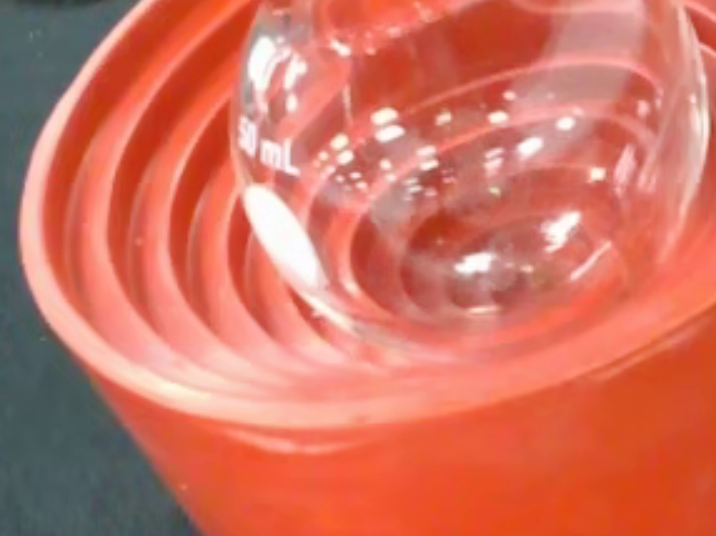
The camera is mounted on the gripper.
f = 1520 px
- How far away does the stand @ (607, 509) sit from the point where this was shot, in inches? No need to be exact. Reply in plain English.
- Looks like 5 inches.
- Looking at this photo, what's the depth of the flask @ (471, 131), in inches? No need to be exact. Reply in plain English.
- About 6 inches from the camera.
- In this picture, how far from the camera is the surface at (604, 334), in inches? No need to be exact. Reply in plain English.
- I'd estimate 5 inches.
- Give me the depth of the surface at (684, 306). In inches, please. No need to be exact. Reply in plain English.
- 5 inches.
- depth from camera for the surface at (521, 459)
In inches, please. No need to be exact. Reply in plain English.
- Approximately 5 inches.
